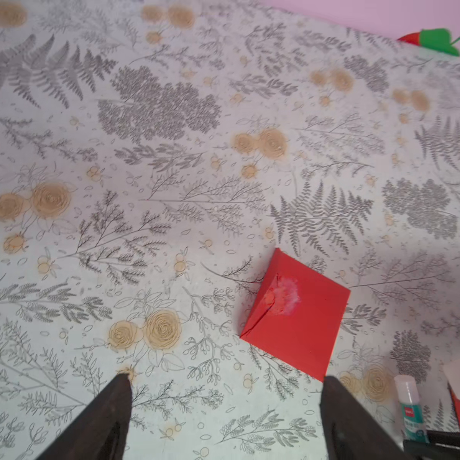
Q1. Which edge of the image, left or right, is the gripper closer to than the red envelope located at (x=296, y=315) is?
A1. left

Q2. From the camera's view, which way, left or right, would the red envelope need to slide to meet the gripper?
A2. left

